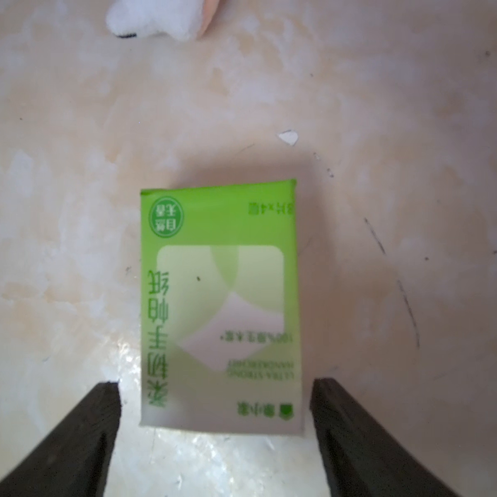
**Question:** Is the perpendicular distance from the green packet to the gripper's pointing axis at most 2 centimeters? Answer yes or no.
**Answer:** no

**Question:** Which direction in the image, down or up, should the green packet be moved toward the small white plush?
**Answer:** up

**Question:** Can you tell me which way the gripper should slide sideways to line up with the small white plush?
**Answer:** left

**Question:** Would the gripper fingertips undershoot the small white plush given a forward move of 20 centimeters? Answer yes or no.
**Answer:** no

